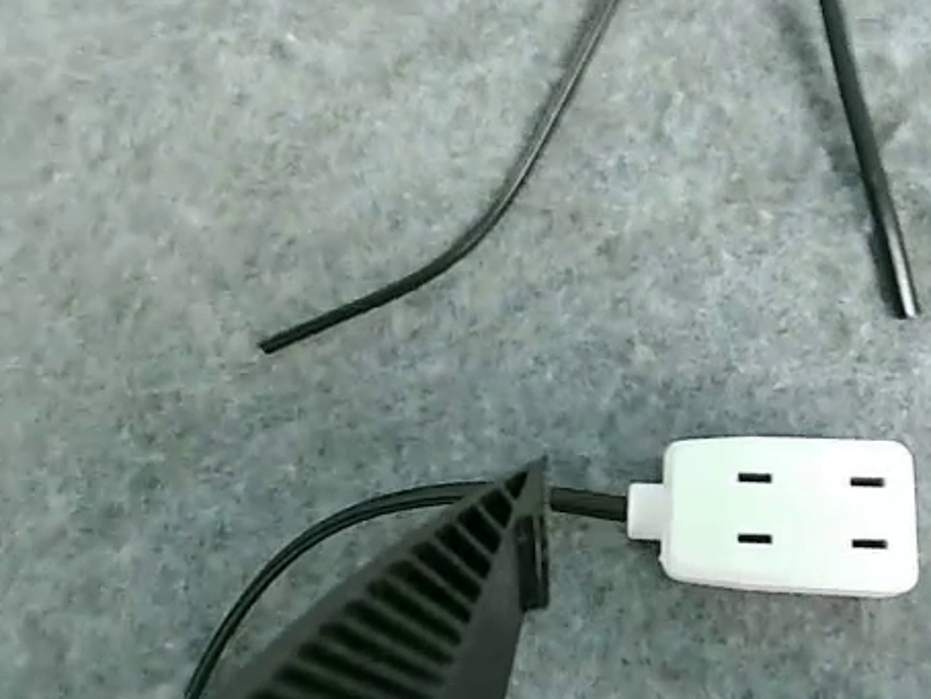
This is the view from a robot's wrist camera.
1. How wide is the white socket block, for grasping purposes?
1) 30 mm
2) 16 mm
1
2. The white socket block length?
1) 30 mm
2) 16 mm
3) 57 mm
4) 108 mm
3
